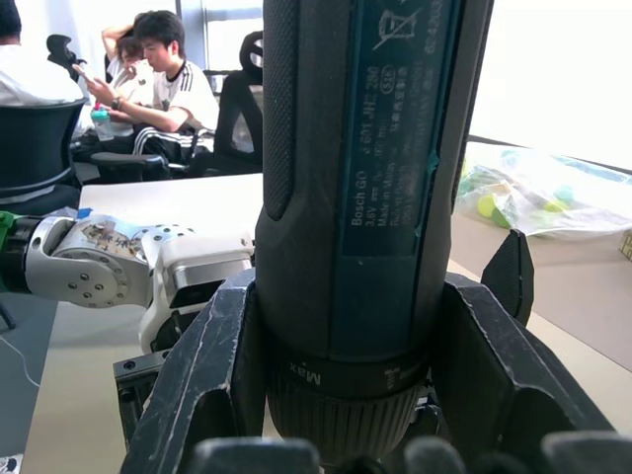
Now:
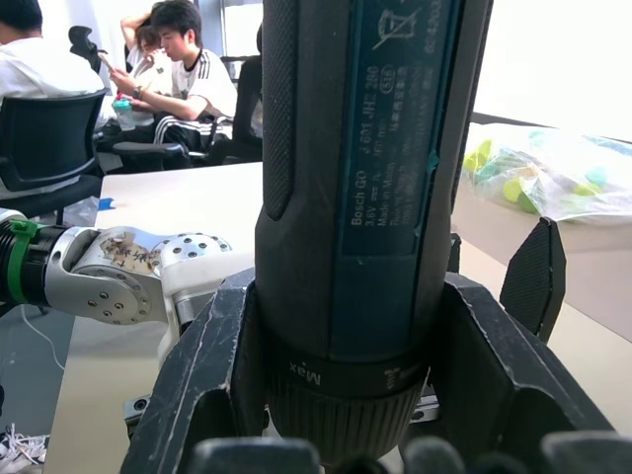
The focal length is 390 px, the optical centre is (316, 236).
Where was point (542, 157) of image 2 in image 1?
[514, 175]
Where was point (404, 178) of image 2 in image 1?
on the gripper
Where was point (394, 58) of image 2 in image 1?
on the gripper
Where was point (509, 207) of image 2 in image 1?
[483, 222]
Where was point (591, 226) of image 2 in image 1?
[559, 241]
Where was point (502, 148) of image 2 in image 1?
[476, 166]
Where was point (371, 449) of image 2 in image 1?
on the gripper
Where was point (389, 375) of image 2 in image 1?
on the gripper
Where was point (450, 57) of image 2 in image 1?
on the gripper
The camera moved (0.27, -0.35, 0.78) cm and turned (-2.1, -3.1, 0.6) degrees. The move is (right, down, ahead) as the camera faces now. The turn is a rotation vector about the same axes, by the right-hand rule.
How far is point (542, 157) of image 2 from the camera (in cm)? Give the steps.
Same point in image 1: (514, 175)
Lens distortion: small
With the camera's turn undone = (514, 175) rotated by (2.1, 3.1, -0.6) degrees = (542, 156)
Parallax in y = 156 - 157 = -1 px, too small to triangulate
Depth by eye ~ 55.3 cm
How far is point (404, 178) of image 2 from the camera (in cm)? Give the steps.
Same point in image 1: it moves with the camera, so can't triangulate
Depth by eye ~ 5.9 cm
